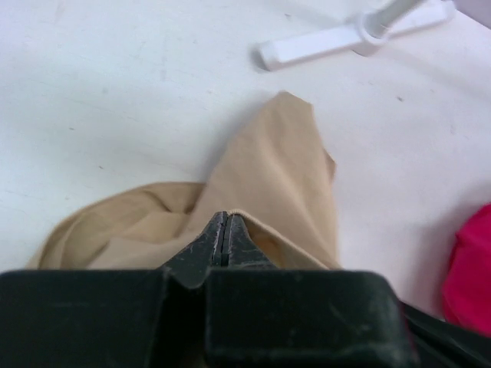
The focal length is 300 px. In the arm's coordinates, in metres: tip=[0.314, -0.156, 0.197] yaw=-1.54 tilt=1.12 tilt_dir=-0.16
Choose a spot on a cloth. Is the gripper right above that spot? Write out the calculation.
Cloth: at (271, 178)
Going straight down, the gripper lands at: (176, 234)
Error right in the picture ≈ 0.078 m
Error up in the picture ≈ 0.052 m
Picture right, in the arm's axes = (cos(yaw), sin(yaw)) = (cos(-1.54), sin(-1.54)) = (0.031, -1.000)
Picture up, in the arm's axes = (-sin(yaw), cos(yaw)) = (1.000, 0.031)
Move = error right × picture right + error up × picture up = 0.078 × (0.031, -1.000) + 0.052 × (1.000, 0.031) = (0.054, -0.076) m
Goal = tip + move = (0.314, -0.156) + (0.054, -0.076) = (0.368, -0.232) m
Length of the move = √(0.054² + (-0.076)²) = 0.093 m
Lined up (within 0.02 m)? 0.093 ≥ 0.02, so no
